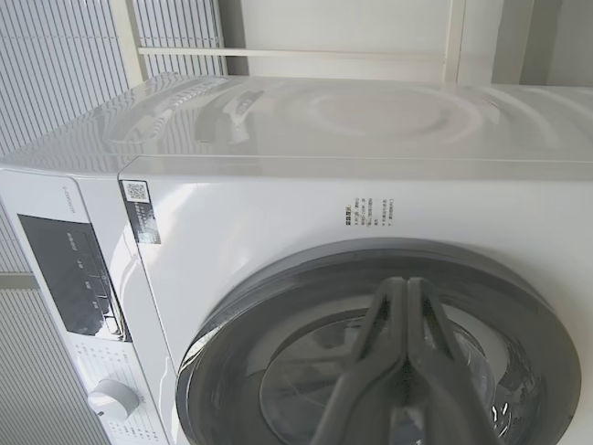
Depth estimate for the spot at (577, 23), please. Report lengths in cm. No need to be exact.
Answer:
~91 cm.
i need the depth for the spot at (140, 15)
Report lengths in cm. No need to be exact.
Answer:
~141 cm.
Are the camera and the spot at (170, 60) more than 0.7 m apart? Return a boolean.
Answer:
True
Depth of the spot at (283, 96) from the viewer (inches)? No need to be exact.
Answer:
~28 in.
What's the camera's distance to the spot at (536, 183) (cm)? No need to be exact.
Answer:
~39 cm.
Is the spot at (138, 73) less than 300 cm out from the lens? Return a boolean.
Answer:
True
